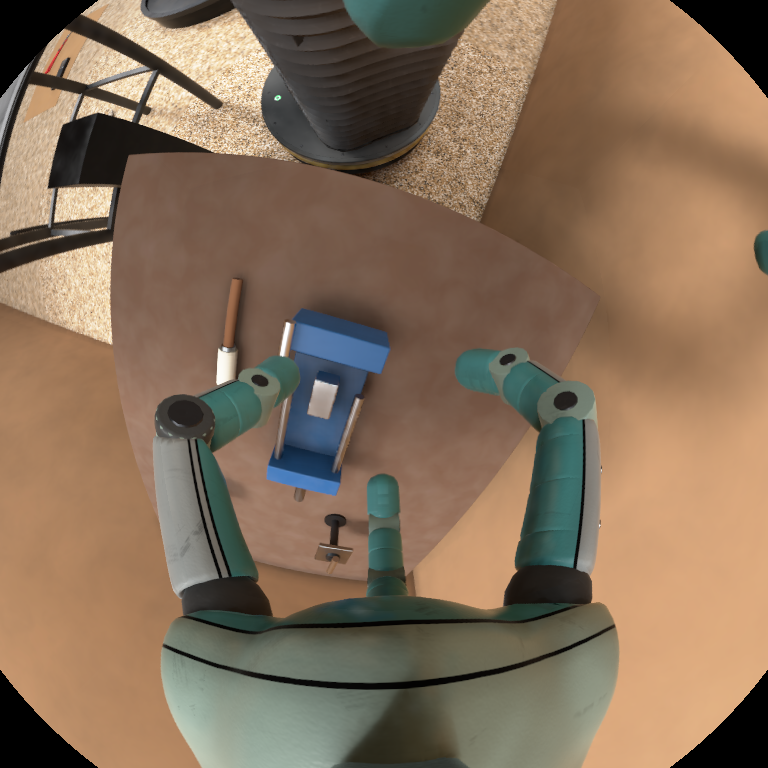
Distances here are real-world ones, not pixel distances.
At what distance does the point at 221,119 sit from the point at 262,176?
1.061m

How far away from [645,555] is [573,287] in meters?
0.360

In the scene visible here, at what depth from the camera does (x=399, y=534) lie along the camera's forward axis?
0.447ft

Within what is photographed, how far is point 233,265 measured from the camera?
288mm

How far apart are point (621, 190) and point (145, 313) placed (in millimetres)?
813

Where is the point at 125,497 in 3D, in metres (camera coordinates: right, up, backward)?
(-0.773, -0.339, -0.568)

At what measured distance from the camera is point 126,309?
0.293 meters

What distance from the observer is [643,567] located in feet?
0.623

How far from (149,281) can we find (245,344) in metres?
0.174

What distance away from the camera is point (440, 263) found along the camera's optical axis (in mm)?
304

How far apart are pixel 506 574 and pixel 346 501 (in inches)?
12.99

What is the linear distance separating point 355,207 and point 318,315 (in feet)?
0.413

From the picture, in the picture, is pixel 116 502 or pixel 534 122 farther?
pixel 534 122

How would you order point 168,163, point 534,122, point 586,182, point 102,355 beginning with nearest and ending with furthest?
point 168,163
point 586,182
point 534,122
point 102,355

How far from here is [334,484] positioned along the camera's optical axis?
14.36 inches

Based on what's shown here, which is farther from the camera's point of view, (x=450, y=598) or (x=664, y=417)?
(x=450, y=598)

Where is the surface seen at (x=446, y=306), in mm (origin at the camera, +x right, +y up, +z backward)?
(74, 92, -330)

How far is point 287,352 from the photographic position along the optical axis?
264mm

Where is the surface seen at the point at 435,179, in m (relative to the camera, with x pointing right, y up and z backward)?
(0.193, 0.765, -0.879)

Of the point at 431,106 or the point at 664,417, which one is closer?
the point at 664,417

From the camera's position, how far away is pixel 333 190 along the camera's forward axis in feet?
0.846

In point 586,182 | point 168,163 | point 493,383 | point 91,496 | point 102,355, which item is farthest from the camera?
point 102,355

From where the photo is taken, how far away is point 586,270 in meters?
0.413
